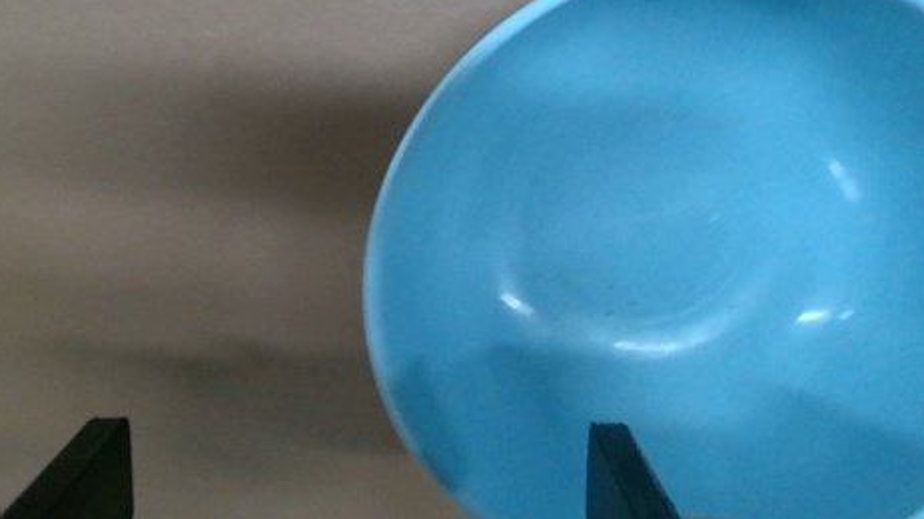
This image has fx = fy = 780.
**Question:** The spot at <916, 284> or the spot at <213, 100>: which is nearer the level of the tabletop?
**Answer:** the spot at <213, 100>

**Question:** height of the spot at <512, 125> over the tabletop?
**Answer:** ~20 mm

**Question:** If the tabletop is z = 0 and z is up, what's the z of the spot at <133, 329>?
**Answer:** ~0 mm

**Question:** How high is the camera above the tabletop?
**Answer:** ~194 mm

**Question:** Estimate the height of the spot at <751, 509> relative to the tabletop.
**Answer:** ~38 mm

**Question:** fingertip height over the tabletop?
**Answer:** ~46 mm

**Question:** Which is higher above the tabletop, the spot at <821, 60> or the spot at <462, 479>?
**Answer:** the spot at <462, 479>

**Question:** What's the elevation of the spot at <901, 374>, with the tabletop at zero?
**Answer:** ~33 mm

